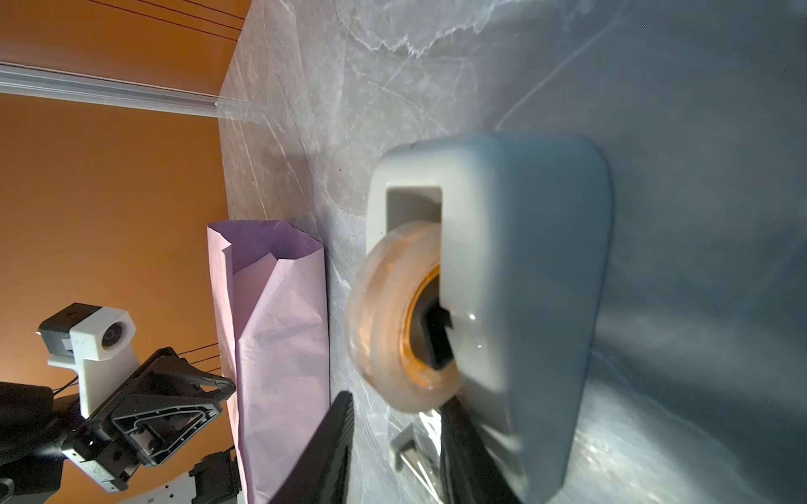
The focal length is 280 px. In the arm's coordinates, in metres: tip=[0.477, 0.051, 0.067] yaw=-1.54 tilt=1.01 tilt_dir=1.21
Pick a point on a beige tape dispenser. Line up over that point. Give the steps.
Beige tape dispenser: at (524, 284)
Going straight down, the gripper lands at: (485, 358)
Error right in the picture ≈ 0.038 m
Error up in the picture ≈ 0.047 m
Picture right, in the arm's axes = (cos(yaw), sin(yaw)) = (cos(-1.54), sin(-1.54)) = (0.031, -1.000)
Picture up, in the arm's axes = (-sin(yaw), cos(yaw)) = (1.000, 0.031)
Move = error right × picture right + error up × picture up = 0.038 × (0.031, -1.000) + 0.047 × (1.000, 0.031) = (0.048, -0.037) m
New position = tip + move = (0.477, 0.051) + (0.048, -0.037) = (0.525, 0.014) m
Length of the move = √(0.048² + (-0.037)²) = 0.061 m
Lined up before the move (within 0.02 m)? 0.061 ≥ 0.02, so no
